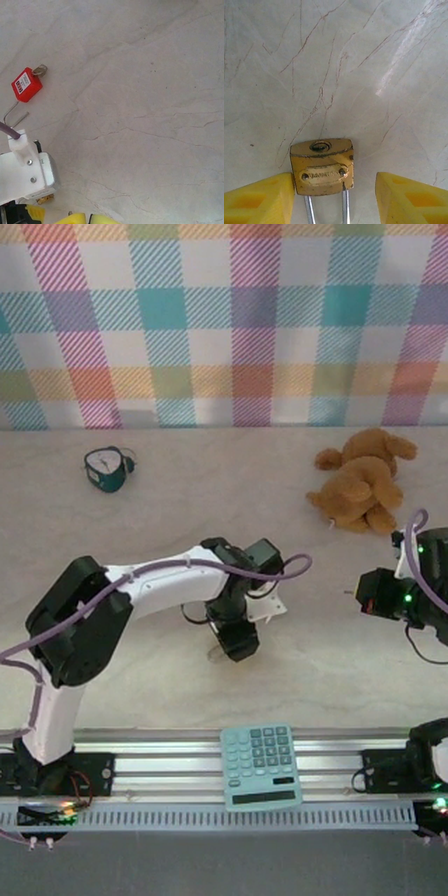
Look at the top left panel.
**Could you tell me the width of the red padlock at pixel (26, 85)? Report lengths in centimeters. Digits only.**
5.2

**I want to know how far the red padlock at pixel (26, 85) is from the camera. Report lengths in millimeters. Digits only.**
377

